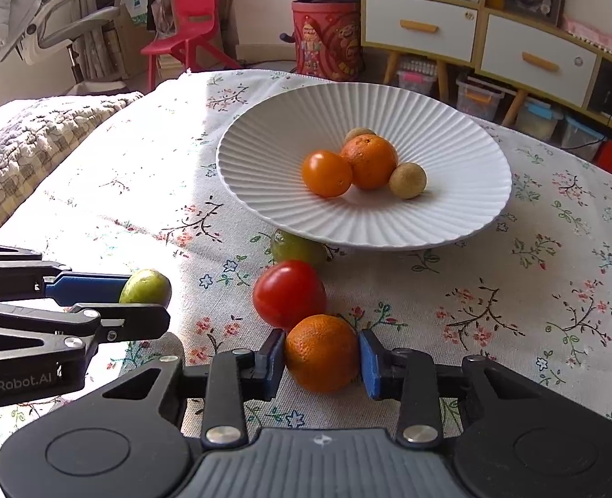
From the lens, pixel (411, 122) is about 27.2 centimetres away.
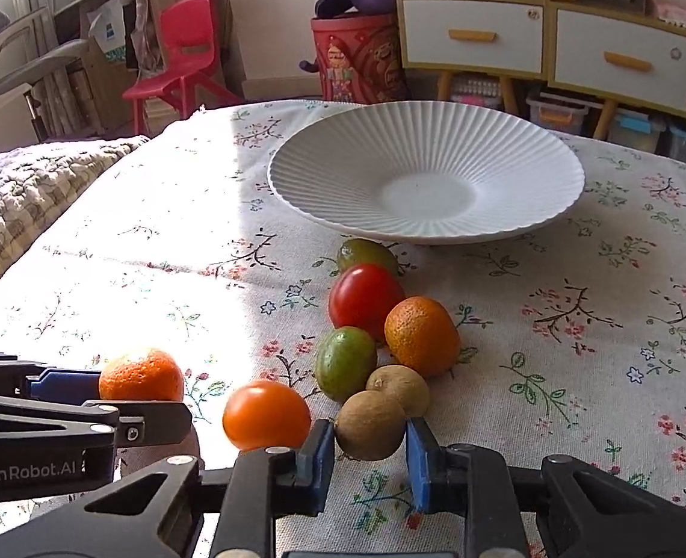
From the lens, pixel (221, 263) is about 28.4 centimetres away.
